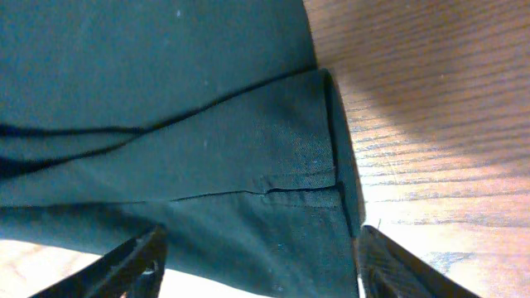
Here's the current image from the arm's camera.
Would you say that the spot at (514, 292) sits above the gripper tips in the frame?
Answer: no
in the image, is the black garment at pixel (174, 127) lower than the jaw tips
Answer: no
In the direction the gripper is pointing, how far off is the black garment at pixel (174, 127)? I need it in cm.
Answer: roughly 10.9cm
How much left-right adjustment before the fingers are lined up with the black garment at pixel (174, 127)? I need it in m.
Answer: left 0.064m
